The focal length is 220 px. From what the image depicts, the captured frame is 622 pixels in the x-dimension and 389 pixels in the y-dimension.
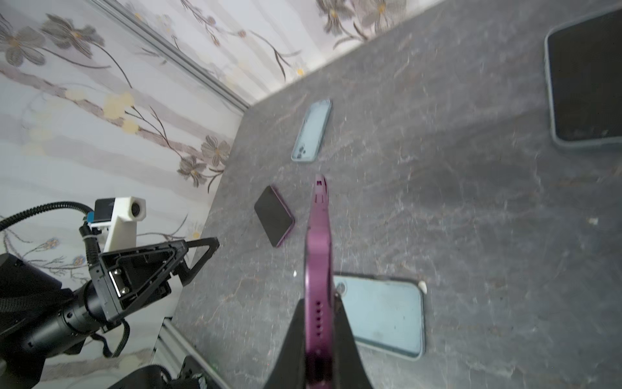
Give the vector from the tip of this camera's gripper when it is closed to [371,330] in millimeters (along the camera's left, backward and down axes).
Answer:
(-69, -190, 124)

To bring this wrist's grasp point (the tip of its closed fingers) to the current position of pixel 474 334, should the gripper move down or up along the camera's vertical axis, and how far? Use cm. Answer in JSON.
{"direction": "down", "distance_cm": 9.0}

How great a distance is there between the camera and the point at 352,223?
360 mm

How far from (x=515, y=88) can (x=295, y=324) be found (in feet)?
1.19

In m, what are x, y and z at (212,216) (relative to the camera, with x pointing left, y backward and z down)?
(0.346, -0.711, 0.091)

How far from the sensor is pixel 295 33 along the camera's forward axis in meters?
0.59

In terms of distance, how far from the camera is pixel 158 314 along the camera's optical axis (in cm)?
65.4

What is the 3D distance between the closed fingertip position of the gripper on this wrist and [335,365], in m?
0.03

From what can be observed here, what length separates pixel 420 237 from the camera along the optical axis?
0.29 meters

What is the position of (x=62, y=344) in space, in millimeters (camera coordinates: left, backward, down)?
(303, -260, 174)

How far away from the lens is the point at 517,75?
0.927 feet

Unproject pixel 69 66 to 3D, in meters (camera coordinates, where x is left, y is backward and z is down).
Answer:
(0.624, -0.549, -0.280)

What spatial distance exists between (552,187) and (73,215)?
90.7cm

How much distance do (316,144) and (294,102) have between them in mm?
208

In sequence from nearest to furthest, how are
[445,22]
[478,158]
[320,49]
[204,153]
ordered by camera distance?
1. [478,158]
2. [445,22]
3. [320,49]
4. [204,153]

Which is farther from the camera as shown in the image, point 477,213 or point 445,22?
point 445,22

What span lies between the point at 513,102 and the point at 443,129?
80 mm

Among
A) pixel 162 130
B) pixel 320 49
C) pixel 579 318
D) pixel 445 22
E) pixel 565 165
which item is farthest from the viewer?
pixel 162 130

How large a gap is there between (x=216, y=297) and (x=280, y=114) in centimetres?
49.1

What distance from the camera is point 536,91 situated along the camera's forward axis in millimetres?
263

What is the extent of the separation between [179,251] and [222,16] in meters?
0.60

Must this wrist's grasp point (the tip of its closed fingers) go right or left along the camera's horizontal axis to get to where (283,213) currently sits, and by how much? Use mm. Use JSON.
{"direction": "left", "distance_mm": 75}

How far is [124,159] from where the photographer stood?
0.62 m

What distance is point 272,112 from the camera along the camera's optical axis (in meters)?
0.70

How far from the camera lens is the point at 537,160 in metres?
0.24

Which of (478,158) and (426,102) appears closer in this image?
(478,158)

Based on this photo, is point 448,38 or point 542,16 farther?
point 448,38
